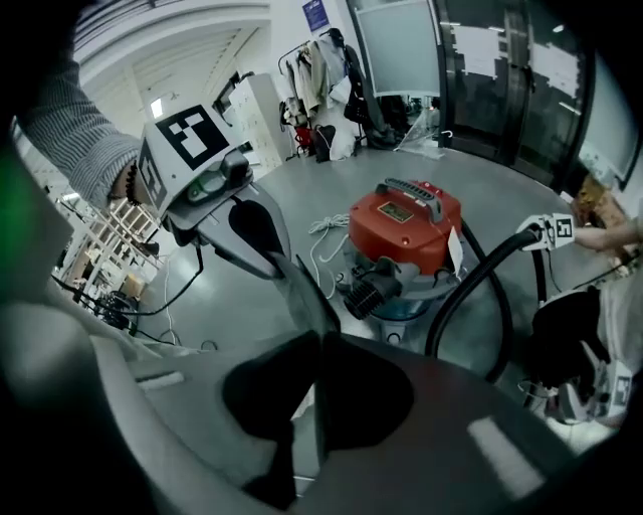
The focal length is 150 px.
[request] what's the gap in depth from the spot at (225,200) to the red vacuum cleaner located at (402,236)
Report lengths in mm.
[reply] 89
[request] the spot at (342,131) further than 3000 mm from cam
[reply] No.
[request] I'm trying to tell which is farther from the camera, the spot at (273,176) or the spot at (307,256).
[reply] spot at (273,176)
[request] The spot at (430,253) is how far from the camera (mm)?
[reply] 217
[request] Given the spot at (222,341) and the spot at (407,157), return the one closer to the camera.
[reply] spot at (222,341)
